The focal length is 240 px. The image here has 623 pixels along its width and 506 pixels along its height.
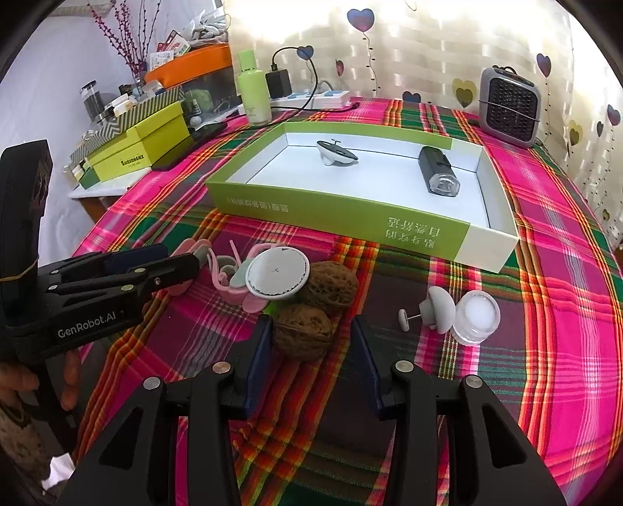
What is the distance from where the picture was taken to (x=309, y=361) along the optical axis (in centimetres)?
11.8

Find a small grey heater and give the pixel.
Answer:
(509, 105)

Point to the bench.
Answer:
(545, 296)

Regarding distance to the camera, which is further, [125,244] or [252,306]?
[125,244]

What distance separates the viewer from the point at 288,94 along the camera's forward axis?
1.448 ft

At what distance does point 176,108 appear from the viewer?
39.0 cm

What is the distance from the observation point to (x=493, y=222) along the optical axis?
5.80 inches

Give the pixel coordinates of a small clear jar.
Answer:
(477, 317)

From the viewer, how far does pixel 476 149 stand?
18.7cm

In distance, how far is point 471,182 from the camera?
7.67 inches

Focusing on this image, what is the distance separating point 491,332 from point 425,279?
56mm

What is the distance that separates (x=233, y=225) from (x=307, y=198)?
0.077 meters

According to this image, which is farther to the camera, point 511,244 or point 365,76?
point 365,76

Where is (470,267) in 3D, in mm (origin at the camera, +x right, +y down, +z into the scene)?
(109, 4, 137)

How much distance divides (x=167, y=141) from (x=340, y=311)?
0.508 metres

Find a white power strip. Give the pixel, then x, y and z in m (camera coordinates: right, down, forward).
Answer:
(319, 98), at (0.020, -0.318, 0.391)

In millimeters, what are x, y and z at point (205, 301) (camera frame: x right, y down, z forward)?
(-72, 28, 152)

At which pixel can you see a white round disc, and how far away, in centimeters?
(277,277), 11.8 centimeters

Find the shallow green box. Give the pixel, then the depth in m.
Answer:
(339, 224), 0.163 m

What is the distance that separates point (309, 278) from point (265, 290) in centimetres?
2.2

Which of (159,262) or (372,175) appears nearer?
(159,262)

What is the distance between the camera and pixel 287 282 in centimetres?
11.5

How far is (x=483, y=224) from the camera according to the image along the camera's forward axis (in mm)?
158
